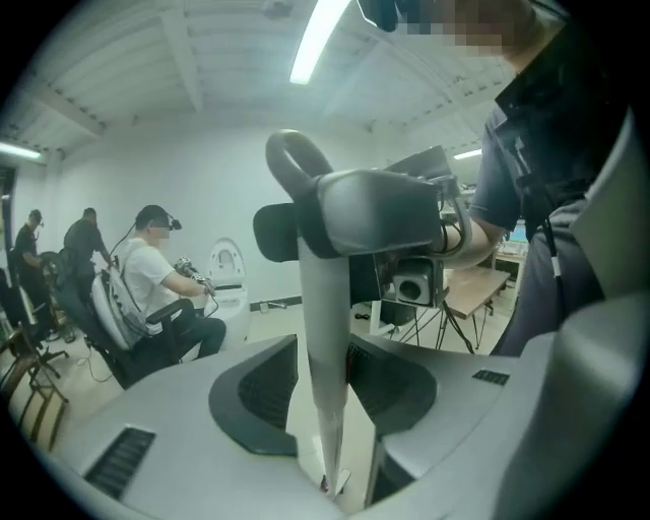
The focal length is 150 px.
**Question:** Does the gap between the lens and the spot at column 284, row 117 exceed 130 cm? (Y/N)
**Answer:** Y

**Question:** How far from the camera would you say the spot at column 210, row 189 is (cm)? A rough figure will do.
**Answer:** 150 cm

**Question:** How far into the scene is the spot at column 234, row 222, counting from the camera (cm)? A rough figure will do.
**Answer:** 167 cm

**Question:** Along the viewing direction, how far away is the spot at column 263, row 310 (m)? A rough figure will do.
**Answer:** 1.90 m

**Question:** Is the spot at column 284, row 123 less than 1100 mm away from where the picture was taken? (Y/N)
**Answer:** N

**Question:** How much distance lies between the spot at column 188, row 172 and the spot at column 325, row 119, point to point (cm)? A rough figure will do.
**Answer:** 204 cm

